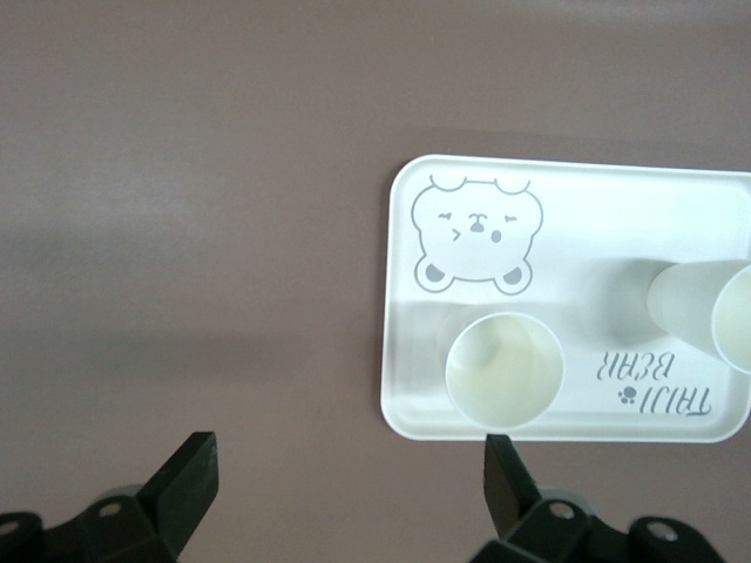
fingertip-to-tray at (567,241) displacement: right: 0.159 meters / up: 0.081 meters / forward: 0.204 meters
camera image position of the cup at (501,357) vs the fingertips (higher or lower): higher
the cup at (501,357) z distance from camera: 0.366 meters
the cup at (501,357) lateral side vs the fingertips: right
